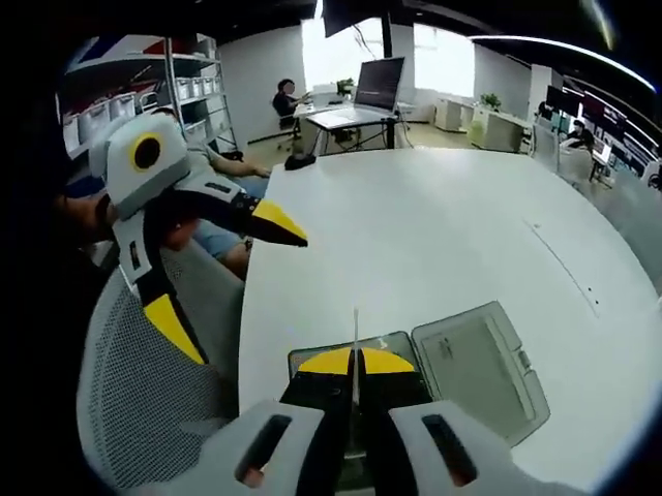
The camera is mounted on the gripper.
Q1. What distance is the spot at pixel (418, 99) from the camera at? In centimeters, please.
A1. 373.3 centimeters

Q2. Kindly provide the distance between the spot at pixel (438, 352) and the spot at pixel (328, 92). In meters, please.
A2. 2.792 meters

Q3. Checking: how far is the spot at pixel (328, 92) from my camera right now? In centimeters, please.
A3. 209.8 centimeters

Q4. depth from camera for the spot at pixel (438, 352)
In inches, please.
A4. 7.4 inches

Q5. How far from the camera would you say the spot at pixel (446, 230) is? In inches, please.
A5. 14.5 inches

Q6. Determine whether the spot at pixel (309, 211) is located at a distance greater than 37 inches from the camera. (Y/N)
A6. N

